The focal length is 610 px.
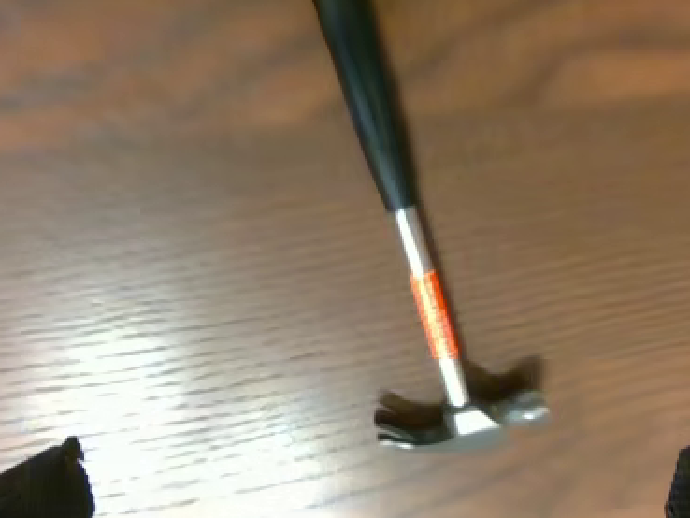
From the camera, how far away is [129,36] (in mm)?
200

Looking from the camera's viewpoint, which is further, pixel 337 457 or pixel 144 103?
pixel 337 457

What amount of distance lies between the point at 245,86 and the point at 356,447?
146mm

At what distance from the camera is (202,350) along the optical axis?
0.761 ft

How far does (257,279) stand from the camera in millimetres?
225

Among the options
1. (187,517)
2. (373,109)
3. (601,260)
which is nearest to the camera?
(373,109)

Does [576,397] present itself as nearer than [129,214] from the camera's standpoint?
No

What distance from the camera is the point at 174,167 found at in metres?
0.21

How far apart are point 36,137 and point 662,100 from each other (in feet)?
0.72

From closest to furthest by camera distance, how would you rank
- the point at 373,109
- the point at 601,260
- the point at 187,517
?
the point at 373,109 < the point at 601,260 < the point at 187,517

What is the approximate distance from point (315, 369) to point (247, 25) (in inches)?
4.96

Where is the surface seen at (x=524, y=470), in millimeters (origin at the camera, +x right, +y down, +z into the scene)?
(78, 91, 255)

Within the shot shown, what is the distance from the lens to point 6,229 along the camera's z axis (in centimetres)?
21.5

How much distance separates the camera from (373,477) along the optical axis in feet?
0.83

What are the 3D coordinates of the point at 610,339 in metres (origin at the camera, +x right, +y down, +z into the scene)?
(0.108, 0.033, 0.240)

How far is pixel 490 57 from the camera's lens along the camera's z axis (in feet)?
0.68

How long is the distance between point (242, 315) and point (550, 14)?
152 mm

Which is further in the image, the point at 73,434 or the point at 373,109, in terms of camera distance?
the point at 73,434

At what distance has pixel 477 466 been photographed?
253 mm

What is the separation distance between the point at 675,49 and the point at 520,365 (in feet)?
0.43

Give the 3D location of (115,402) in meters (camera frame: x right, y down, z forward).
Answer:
(-0.088, 0.056, 0.236)

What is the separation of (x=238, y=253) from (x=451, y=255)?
0.08 metres

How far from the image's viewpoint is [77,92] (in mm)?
204
